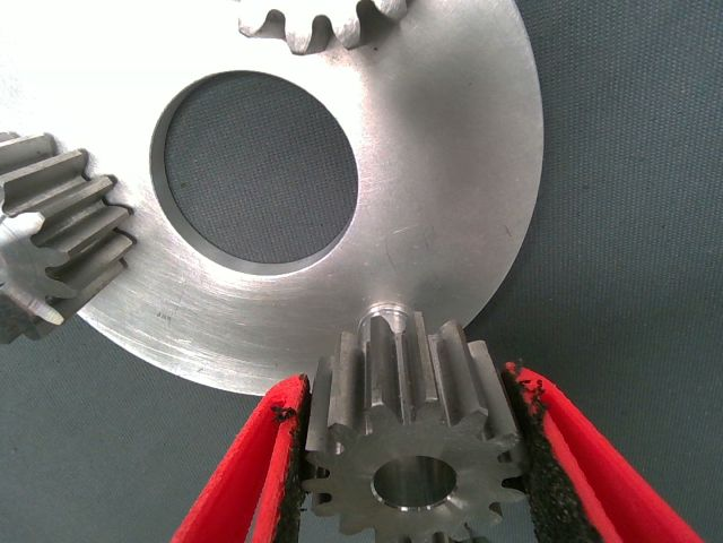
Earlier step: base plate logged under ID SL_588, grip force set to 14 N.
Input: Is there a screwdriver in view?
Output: No, none in view.
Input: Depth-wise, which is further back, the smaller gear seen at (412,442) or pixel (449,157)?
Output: pixel (449,157)
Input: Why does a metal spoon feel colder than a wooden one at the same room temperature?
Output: Metal conducts heat away from your hand faster than wood does.
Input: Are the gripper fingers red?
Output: Yes, the fingers are red with black pads on the inside.
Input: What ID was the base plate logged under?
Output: The base plate was logged under SL_588.
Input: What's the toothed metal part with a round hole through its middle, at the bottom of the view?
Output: A metal spur gear
